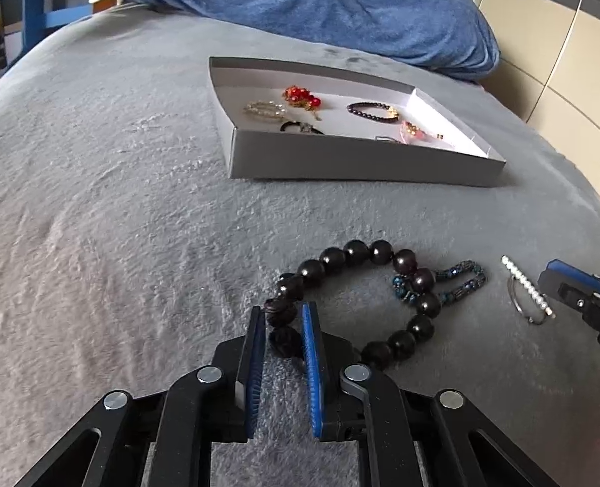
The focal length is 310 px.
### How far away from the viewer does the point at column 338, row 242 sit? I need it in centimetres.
18.1 centimetres

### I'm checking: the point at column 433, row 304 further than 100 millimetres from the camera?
yes

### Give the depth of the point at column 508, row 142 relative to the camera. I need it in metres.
0.499 metres

